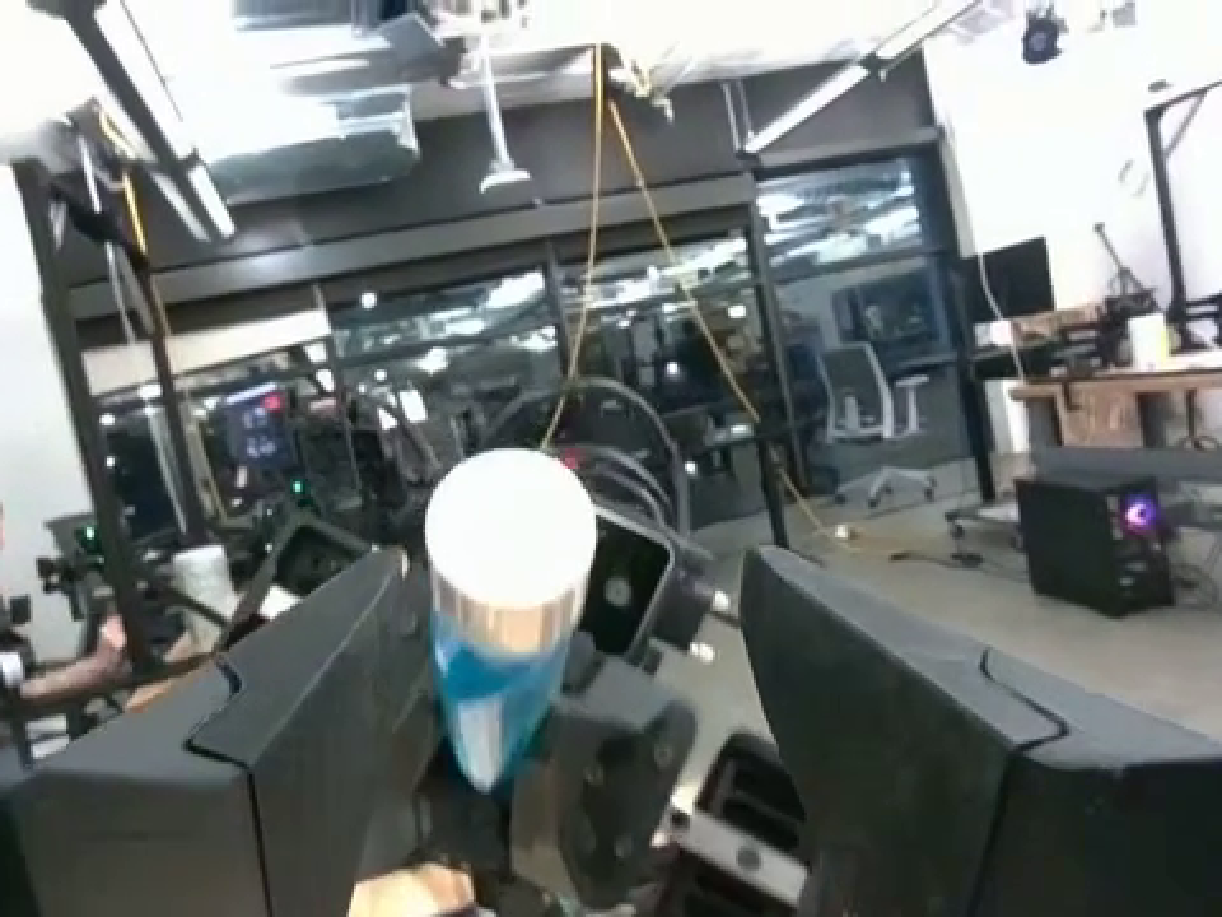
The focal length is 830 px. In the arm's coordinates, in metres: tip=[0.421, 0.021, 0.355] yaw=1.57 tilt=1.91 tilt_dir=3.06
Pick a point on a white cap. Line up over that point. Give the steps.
White cap: pixel (510, 531)
Where the gripper would land: (590, 592)
Offset right in the image ≈ -0.009 m
Offset up in the image ≈ -0.001 m
Image right, in the arm's axes = (cos(yaw), sin(yaw)) = (cos(1.57), sin(1.57)) = (0.001, 1.000)
Image up, in the arm's axes = (-sin(yaw), cos(yaw)) = (-1.000, 0.001)
Move = offset right · image right + offset up · image up = -0.009 · (0.001, 1.000) + (-0.001) · (-1.000, 0.001) = (0.001, -0.009) m
Goal = tip + move = (0.421, 0.021) + (0.001, -0.009) = (0.422, 0.012) m
Length of the move = √(0.001² + (-0.009)²) = 0.009 m
Lined up before the move (within 0.02 m)? 0.009 < 0.02, so yes
